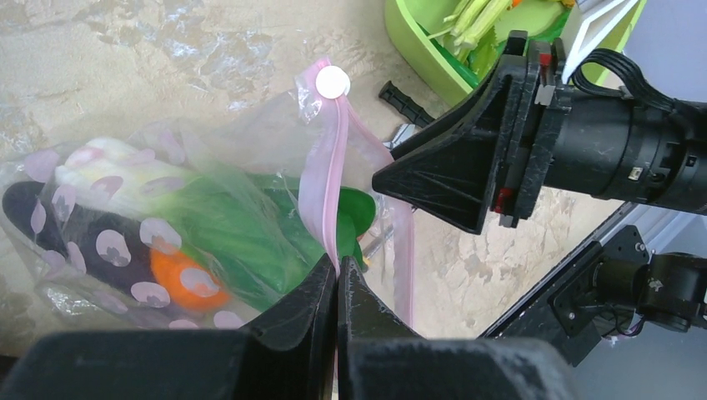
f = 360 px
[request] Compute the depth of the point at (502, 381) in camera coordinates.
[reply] 3.0 cm
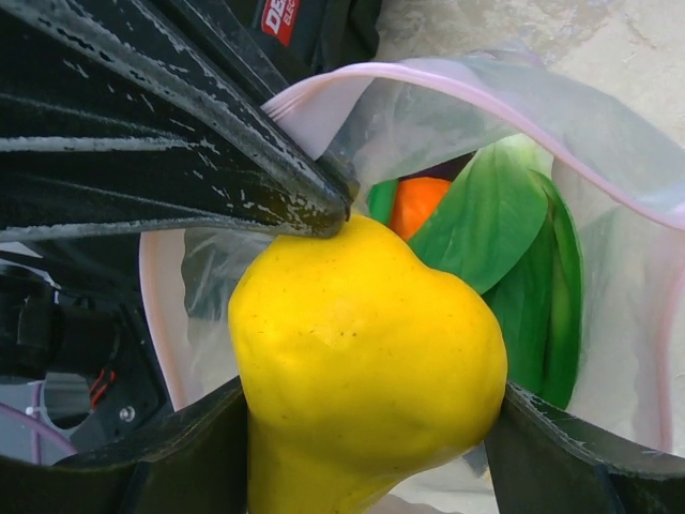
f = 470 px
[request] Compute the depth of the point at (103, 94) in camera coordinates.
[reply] 7.5 cm
